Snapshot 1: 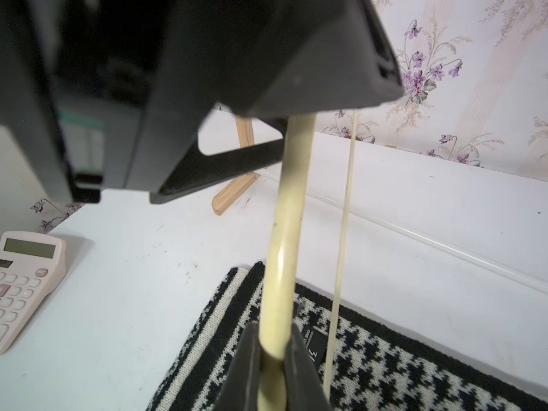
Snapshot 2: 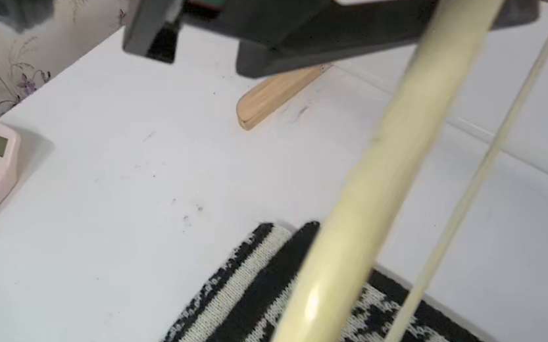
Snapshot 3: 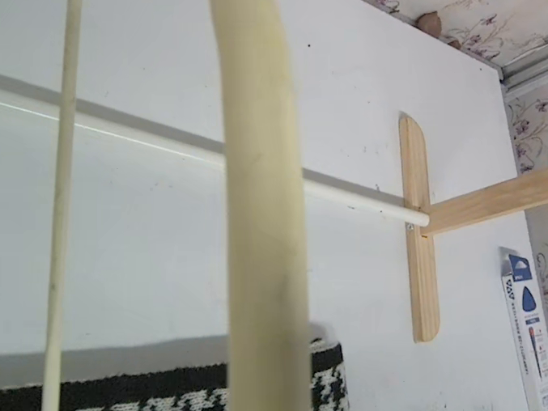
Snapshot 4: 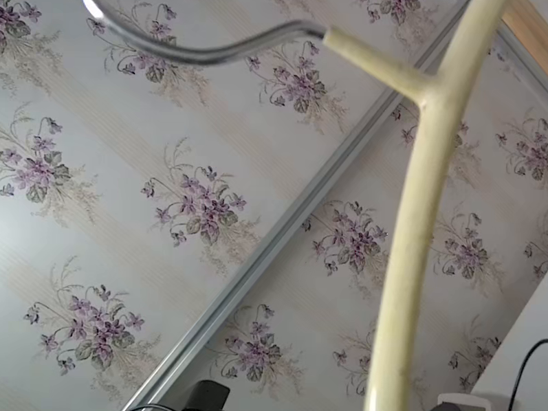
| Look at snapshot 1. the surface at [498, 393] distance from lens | 21 centimetres |
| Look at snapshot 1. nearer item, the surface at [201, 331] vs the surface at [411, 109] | the surface at [201, 331] |
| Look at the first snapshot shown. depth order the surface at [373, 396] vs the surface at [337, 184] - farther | the surface at [337, 184] |
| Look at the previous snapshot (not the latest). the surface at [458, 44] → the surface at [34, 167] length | 60 centimetres |
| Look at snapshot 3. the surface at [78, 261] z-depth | 37 centimetres |
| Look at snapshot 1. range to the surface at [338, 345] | 8 centimetres |
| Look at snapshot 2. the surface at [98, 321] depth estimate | 33 centimetres |
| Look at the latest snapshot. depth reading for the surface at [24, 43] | 69 centimetres |
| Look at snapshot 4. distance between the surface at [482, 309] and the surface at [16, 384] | 70 centimetres |
